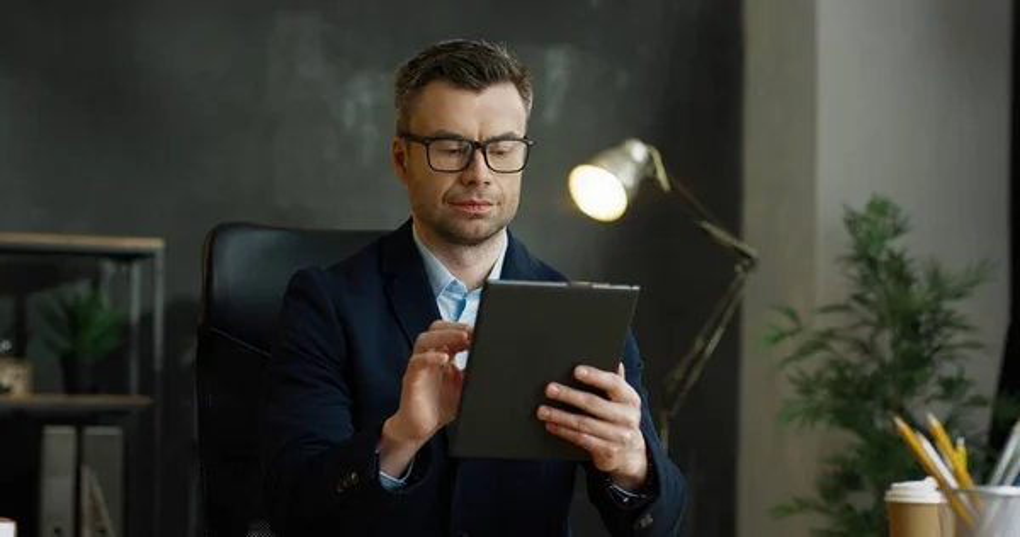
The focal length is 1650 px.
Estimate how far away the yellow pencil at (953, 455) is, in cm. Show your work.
Edge pixels: (930, 412), (973, 487)
Real size parallel to the image plane ≈ 7.4 cm
Apparent size = √((973 - 930)² + (487 - 412)²) = 86 px
Depth = focal length · real size / apparent size = 1650 · 7.4 / 86 = 142.0 cm
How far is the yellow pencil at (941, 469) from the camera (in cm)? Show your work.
Edge pixels: (894, 416), (974, 530)
Real size parallel to the image plane ≈ 11.4 cm
Apparent size = √((974 - 894)² + (530 - 416)²) = 139 px
Depth = focal length · real size / apparent size = 1650 · 11.4 / 139 = 135.3 cm
